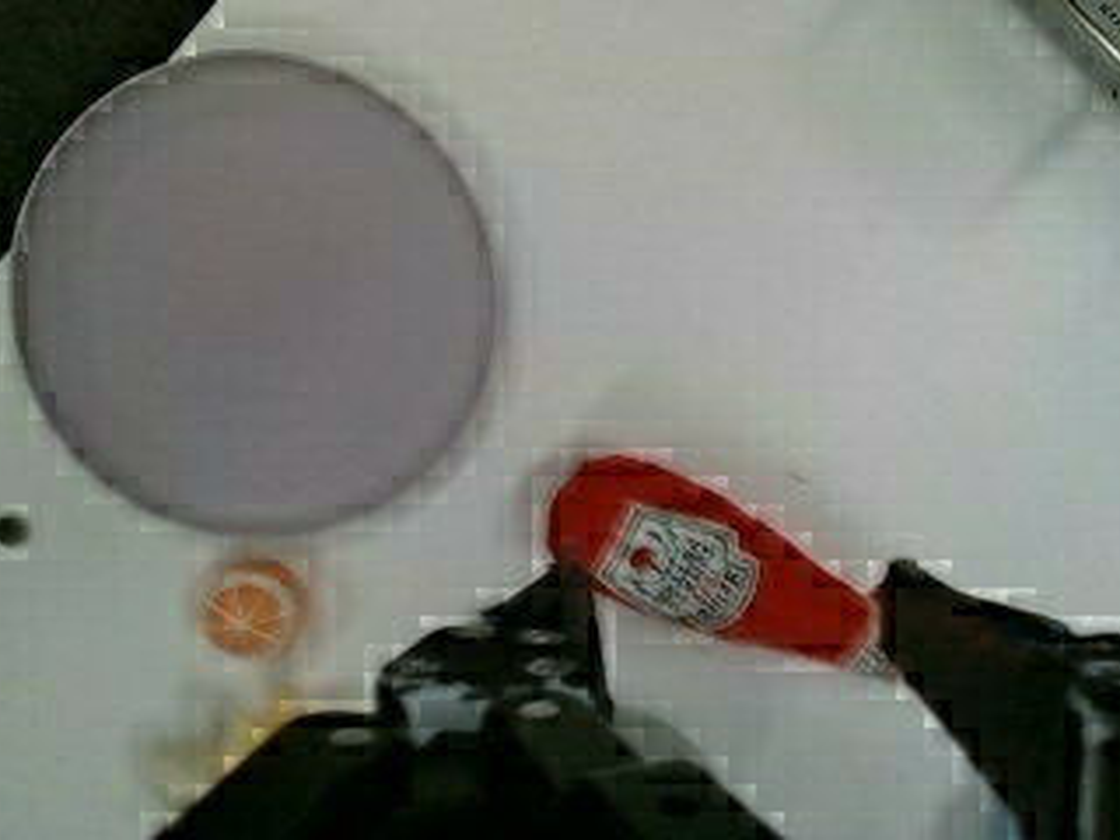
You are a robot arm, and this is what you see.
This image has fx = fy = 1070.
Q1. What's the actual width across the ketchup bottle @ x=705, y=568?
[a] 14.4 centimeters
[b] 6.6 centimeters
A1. [b]

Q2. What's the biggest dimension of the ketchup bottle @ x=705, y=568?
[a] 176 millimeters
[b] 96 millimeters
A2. [a]

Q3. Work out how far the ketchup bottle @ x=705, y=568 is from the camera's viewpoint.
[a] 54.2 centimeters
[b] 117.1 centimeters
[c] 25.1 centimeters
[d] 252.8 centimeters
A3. [a]

